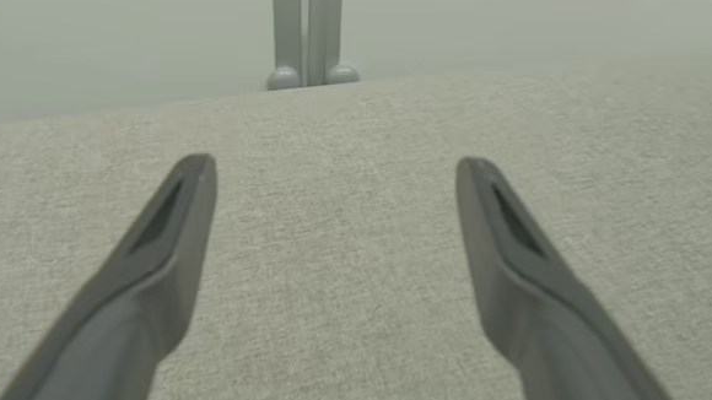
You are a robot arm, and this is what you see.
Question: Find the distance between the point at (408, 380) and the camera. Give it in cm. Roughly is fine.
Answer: Approx. 21 cm

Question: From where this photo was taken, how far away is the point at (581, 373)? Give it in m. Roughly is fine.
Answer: Approx. 0.07 m

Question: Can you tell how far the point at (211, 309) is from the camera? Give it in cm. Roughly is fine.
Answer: Approx. 23 cm

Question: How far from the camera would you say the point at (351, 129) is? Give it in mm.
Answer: Approx. 340 mm

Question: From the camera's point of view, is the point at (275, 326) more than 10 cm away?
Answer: Yep

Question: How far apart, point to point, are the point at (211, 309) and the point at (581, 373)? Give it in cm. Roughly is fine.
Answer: Approx. 18 cm

